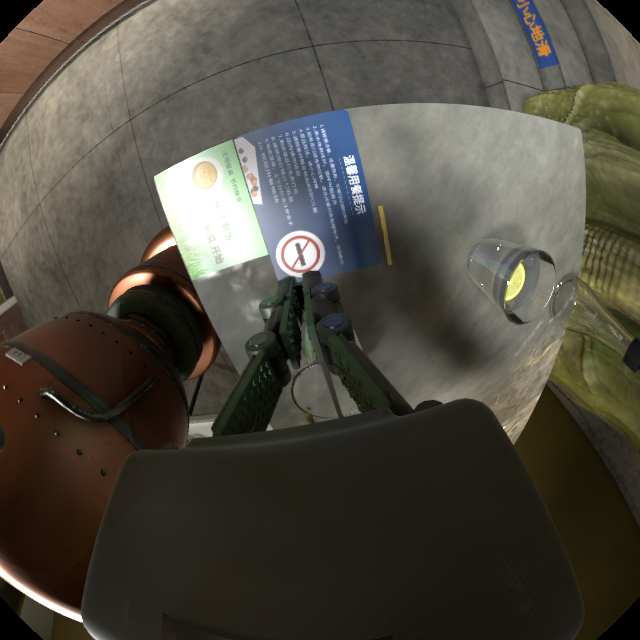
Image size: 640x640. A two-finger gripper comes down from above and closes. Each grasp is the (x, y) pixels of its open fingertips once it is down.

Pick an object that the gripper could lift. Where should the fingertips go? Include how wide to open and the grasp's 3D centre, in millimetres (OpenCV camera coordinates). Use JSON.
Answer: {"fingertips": [[482, 303], [515, 234]], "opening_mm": 90, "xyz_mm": [204, -57, 235]}

